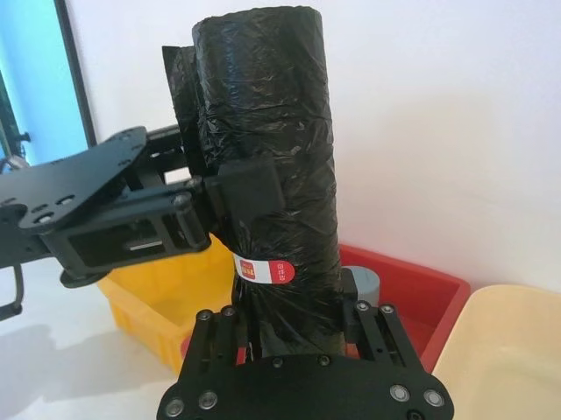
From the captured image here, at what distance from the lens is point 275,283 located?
0.14 m

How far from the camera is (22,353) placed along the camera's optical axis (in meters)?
0.38

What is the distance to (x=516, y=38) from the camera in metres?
0.28

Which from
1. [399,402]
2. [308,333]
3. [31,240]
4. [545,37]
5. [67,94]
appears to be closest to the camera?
[399,402]

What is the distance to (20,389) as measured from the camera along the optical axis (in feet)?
1.12

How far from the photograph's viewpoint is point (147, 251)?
0.356ft

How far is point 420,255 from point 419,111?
0.16m

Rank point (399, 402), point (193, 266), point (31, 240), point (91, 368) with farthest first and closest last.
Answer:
point (193, 266), point (91, 368), point (31, 240), point (399, 402)

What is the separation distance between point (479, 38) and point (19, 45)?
1.28 metres

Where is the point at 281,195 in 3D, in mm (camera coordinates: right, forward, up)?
(0, 116, 5)

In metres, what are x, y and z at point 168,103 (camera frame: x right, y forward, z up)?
(-0.201, 0.610, 0.190)

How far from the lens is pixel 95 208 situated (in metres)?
0.11

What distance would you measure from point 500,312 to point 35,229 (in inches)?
15.30

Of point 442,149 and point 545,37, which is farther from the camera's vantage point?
point 442,149

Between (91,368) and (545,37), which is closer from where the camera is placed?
(545,37)

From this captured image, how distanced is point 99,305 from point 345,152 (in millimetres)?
377

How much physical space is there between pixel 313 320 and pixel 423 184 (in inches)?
10.89

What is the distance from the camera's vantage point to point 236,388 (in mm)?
102

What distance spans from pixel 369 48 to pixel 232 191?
1.023 feet

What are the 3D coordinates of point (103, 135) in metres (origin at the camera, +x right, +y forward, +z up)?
(-0.418, 0.804, 0.177)

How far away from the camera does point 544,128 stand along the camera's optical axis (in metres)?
0.29

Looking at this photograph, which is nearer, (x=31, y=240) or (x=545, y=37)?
(x=31, y=240)

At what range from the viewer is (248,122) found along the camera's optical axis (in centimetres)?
11.0
